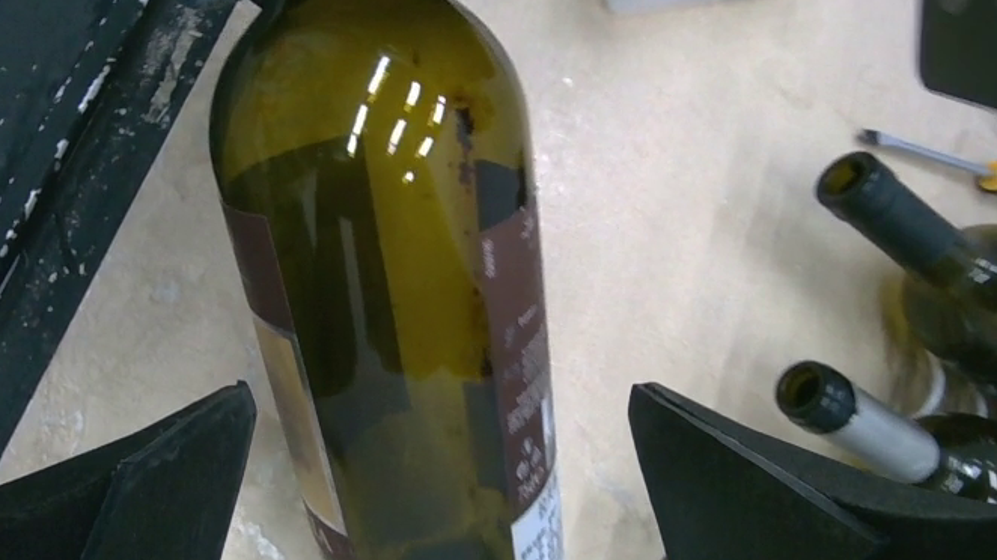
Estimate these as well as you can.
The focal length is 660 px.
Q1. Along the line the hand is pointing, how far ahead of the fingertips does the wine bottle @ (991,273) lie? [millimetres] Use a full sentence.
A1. The wine bottle @ (991,273) lies ahead of the gripper tips, along the gripper axis, by 119 mm.

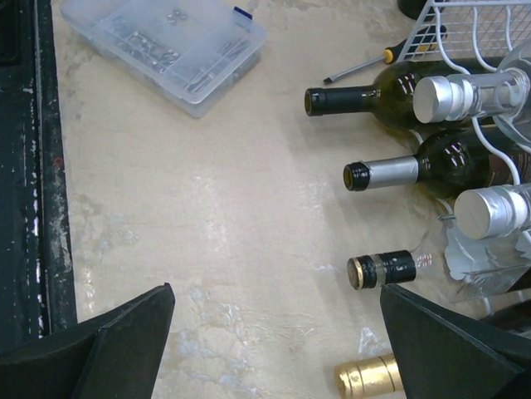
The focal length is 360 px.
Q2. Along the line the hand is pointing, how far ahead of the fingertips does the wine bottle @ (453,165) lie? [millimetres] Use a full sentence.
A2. The wine bottle @ (453,165) lies ahead of the gripper tips, along the gripper axis, by 202 mm.

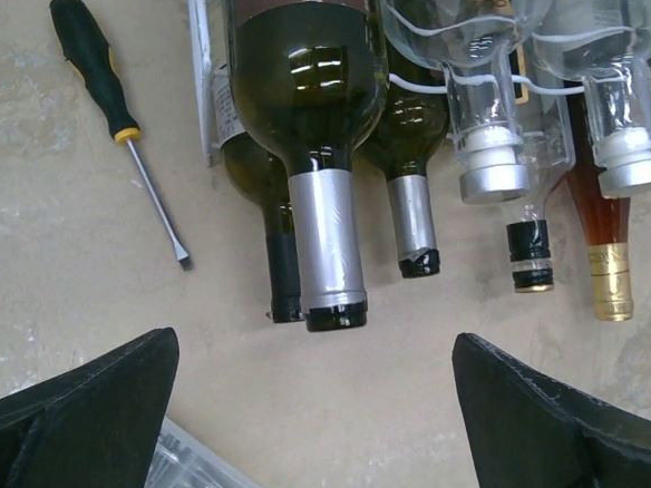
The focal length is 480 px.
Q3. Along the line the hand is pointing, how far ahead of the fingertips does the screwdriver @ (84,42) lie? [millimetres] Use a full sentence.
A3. The screwdriver @ (84,42) lies ahead of the gripper tips, along the gripper axis, by 237 mm.

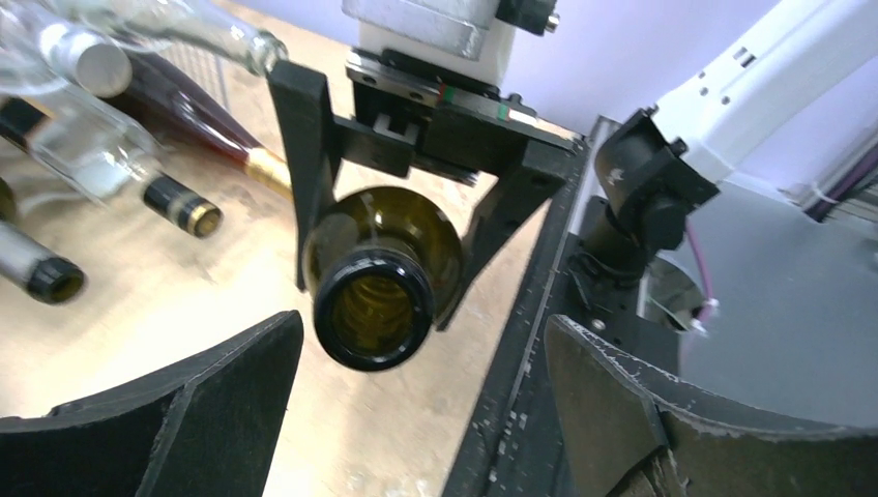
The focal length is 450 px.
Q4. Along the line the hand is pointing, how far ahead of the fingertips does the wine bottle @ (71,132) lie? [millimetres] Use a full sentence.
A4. The wine bottle @ (71,132) lies ahead of the gripper tips, along the gripper axis, by 206 mm.

